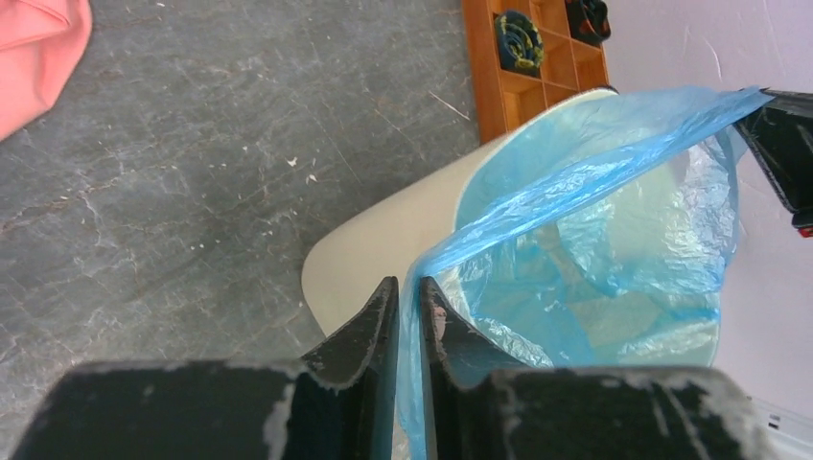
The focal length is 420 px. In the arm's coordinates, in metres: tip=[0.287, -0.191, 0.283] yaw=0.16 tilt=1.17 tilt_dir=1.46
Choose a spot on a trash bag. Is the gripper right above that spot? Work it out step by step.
Trash bag: pixel (577, 265)
Going straight down, the gripper lands at: (253, 306)
Gap right in the picture: about 0.198 m
Gap up in the picture: about 0.026 m
Picture right, in the arm's axes = (cos(yaw), sin(yaw)) = (cos(0.16), sin(0.16)) = (0.987, 0.159)
Picture up, in the arm's axes = (-sin(yaw), cos(yaw)) = (-0.159, 0.987)
Move = gap right * picture right + gap up * picture up = 0.198 * (0.987, 0.159) + 0.026 * (-0.159, 0.987) = (0.191, 0.057) m
Goal = tip + move = (0.287, -0.191) + (0.191, 0.057) = (0.478, -0.134) m
Length of the move = sqrt(0.191^2 + 0.057^2) = 0.199 m
Lined up (within 0.02 m)? 0.199 >= 0.02, so no
